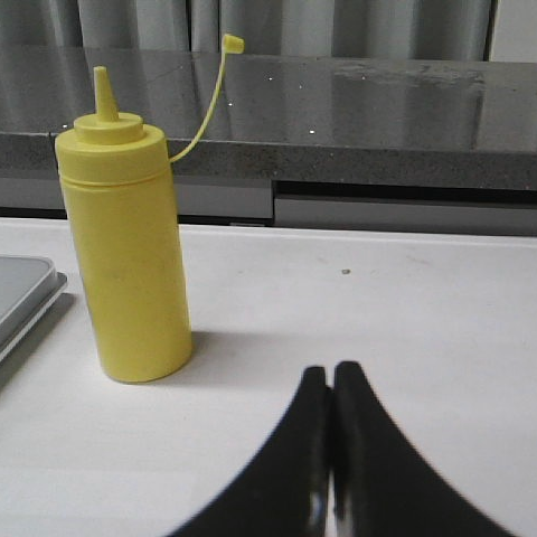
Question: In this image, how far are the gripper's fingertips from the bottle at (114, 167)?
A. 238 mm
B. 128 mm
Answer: A

